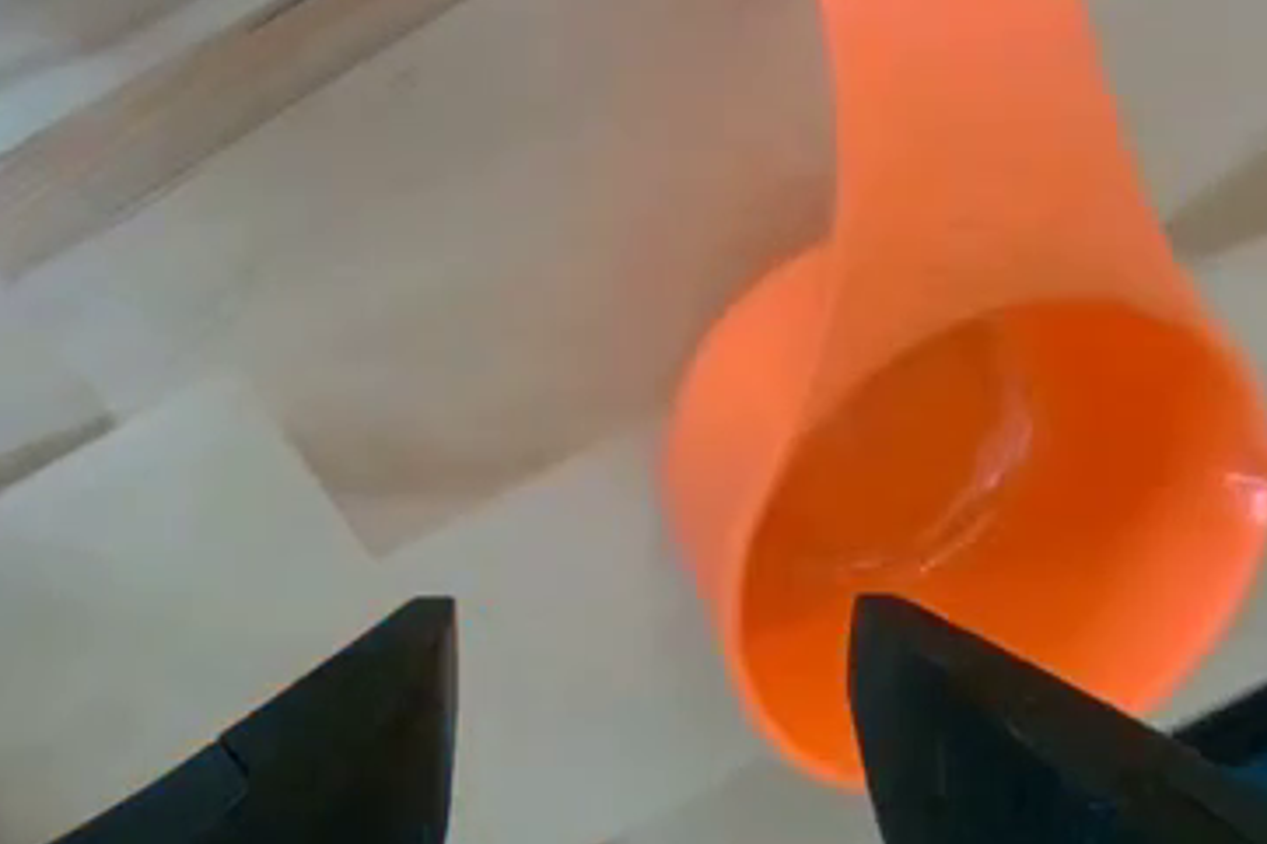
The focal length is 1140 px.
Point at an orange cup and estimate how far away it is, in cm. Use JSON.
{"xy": [971, 443], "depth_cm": 20.1}
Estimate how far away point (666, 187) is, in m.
0.183
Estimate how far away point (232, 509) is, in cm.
19.5
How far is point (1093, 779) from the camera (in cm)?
6.9
